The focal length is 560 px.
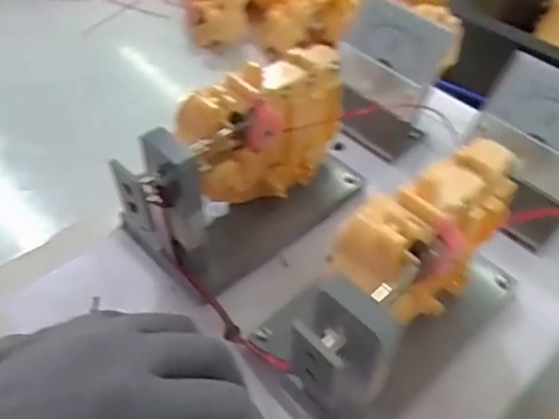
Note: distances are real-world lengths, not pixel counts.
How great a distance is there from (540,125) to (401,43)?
9.5 centimetres

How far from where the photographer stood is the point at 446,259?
0.205 metres

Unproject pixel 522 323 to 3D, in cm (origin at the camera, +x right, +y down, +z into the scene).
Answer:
(11.5, 5.4, 26.7)

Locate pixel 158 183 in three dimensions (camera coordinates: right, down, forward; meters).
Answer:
(-0.049, -0.010, 0.228)

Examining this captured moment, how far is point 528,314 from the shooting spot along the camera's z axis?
271 millimetres

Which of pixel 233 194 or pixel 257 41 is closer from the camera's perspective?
pixel 233 194

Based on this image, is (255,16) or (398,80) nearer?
(398,80)

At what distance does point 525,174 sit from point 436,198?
10.1 cm

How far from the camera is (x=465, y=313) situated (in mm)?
268

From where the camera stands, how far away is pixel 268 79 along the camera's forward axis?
0.869 ft

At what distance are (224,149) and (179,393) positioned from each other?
0.107m

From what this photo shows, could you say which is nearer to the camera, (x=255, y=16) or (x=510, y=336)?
(x=510, y=336)

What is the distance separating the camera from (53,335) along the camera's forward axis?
19.1 cm

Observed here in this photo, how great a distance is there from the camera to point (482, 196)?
0.225 m

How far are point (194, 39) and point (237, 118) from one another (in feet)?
1.074

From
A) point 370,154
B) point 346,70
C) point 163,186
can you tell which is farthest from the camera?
point 370,154

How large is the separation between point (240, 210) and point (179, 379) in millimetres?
126

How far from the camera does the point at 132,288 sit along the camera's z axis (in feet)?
0.893

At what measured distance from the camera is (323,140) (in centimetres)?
30.4

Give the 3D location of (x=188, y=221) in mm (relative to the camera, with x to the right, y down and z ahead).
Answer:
(-39, 5, 242)

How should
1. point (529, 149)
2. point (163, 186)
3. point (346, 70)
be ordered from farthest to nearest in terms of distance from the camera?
point (346, 70)
point (529, 149)
point (163, 186)

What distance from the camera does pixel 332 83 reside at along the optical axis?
28.3cm

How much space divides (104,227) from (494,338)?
20.0 cm
